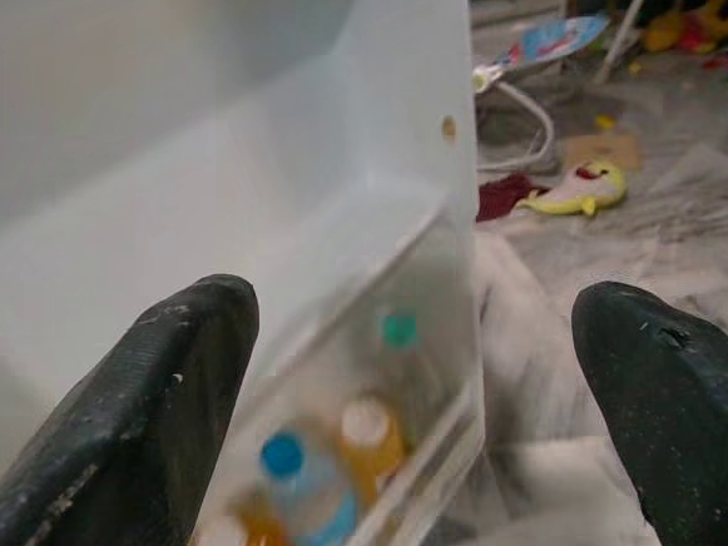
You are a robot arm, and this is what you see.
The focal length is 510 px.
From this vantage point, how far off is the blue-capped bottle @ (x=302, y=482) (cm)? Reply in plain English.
Somewhere near 39.3 cm.
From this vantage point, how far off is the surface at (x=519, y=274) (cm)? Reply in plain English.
Somewhere near 111.3 cm.
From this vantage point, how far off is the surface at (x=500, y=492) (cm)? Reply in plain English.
Somewhere near 79.7 cm.
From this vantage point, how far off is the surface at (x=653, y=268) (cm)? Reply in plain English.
Somewhere near 105.7 cm.
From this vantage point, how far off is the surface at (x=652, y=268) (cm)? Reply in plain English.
Somewhere near 105.7 cm.
